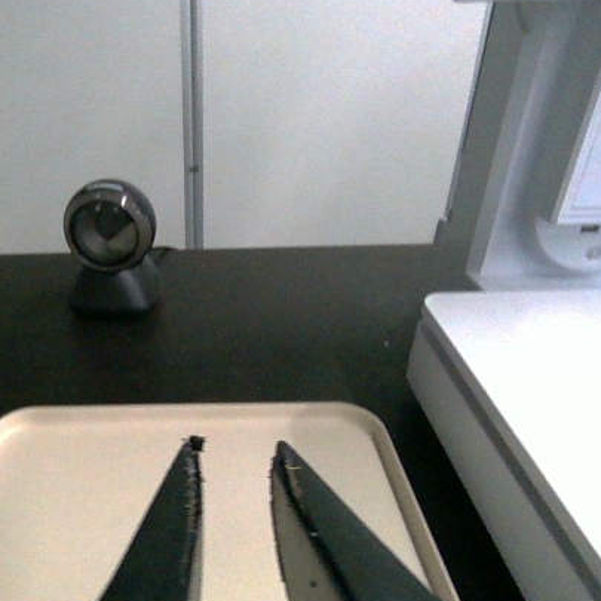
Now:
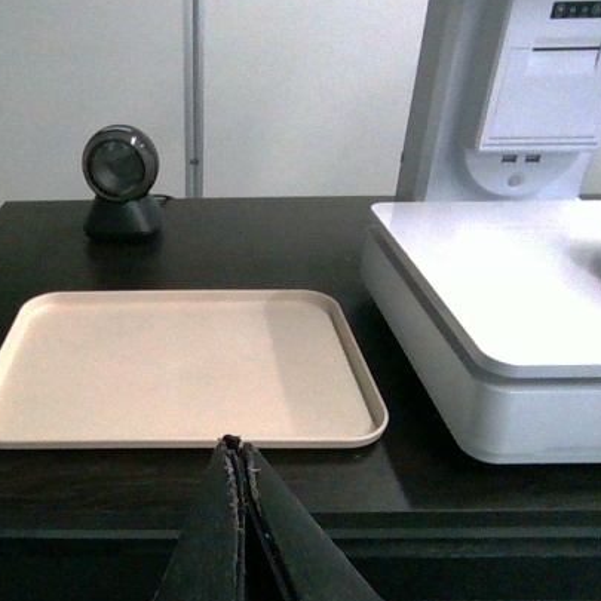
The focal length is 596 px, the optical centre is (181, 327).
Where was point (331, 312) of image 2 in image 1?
[376, 437]
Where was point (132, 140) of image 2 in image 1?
[123, 200]
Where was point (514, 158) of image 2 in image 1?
[596, 227]
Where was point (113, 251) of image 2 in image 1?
[104, 331]
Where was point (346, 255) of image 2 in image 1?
[383, 337]
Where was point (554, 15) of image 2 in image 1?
out of view
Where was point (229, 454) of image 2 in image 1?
on the gripper
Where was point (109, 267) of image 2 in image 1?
[98, 357]
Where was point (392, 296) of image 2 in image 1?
[460, 433]
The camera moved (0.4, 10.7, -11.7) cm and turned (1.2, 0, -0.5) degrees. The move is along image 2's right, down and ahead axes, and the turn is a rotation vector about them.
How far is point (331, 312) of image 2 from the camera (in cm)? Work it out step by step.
Same point in image 1: (376, 437)
Lens distortion: small
Corrected for the turn = (376, 437) rotated by (-1.2, 0, 0.5) degrees = (376, 452)
Shift in y = 452 - 312 = 140 px
Pixels from centre = 452 - 327 = 125 px
Depth = (focal length · move down - pixels from centre · move ahead) / shift = (596 · 10.7 - 125 · (-11.7)) / 140 = (6377.2 - (-1462.5)) / 140 = 7839.7 / 140 = 56.0 cm
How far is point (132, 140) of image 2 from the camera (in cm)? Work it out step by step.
Same point in image 1: (123, 200)
Lens distortion: small
Corrected for the turn = (123, 200) rotated by (-1.2, 0, 0.5) degrees = (124, 212)
Shift in y = 212 - 140 = 72 px
Pixels from centre = 212 - 327 = -115 px
Depth = (focal length · move down - pixels from centre · move ahead) / shift = (596 · 10.7 - (-115) · (-11.7)) / 72 = (6377.2 - 1345.5) / 72 = 5031.7 / 72 = 69.9 cm
